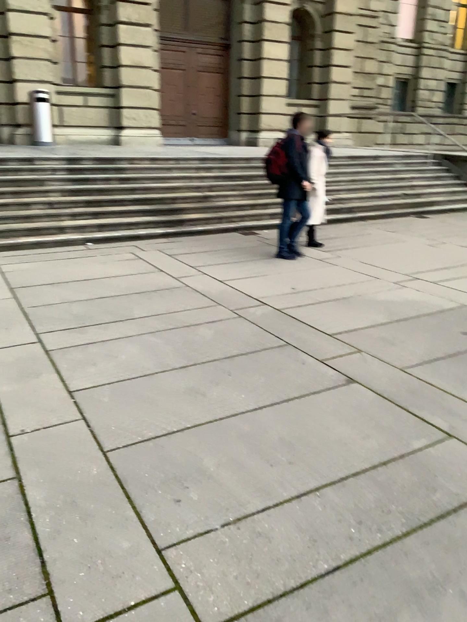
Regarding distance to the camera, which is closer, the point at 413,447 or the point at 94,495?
the point at 94,495

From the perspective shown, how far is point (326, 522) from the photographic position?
2.12m

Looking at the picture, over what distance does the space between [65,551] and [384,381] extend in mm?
2199

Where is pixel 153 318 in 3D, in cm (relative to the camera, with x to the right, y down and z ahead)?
(-68, 12, 445)

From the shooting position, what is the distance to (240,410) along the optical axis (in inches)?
118

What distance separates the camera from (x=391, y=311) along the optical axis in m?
4.73

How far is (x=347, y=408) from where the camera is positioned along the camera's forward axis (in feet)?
9.92

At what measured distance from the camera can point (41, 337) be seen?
4.02 metres

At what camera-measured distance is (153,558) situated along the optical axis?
6.27ft

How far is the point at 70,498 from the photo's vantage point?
7.31 ft

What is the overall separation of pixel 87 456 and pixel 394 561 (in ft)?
4.78

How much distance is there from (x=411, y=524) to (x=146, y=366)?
1.99m

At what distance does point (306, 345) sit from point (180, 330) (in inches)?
40.3

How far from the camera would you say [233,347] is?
12.7ft

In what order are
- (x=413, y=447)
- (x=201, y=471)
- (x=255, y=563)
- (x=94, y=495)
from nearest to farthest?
(x=255, y=563)
(x=94, y=495)
(x=201, y=471)
(x=413, y=447)

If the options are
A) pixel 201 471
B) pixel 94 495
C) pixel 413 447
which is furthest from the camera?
pixel 413 447

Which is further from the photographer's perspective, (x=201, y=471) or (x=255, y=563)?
(x=201, y=471)

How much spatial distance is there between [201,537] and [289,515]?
1.26 ft

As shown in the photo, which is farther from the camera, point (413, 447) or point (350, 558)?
point (413, 447)

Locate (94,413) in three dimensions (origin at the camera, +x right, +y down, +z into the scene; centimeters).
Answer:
(-78, 62, 292)

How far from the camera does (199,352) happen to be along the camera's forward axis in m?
3.77

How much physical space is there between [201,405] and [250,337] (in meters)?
1.13

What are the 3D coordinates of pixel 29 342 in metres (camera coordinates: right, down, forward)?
(-1.55, 0.29, 3.92)
